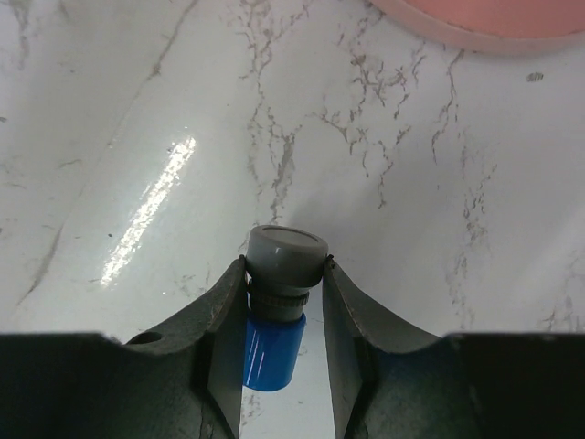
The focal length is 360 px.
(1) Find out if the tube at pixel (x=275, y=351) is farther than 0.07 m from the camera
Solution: Yep
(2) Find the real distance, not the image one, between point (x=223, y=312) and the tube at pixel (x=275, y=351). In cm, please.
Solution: Best guess: 5.7 cm.
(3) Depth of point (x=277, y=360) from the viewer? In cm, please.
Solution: The camera is 14.2 cm from point (x=277, y=360).
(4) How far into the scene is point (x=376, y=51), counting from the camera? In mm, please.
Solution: The depth is 165 mm.
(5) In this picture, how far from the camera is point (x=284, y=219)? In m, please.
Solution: Around 0.178 m.
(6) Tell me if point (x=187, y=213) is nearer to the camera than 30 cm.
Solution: Yep
